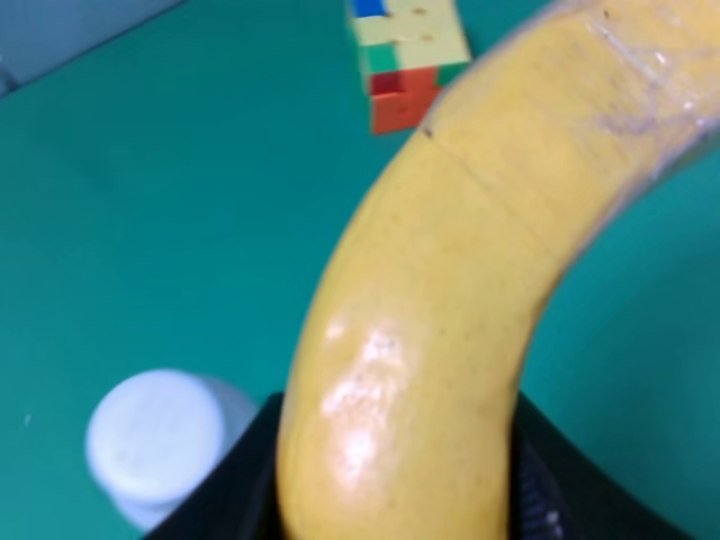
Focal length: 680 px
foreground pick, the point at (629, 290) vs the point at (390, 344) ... The point at (390, 344)
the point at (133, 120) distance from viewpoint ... 403 millimetres
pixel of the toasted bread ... Not visible
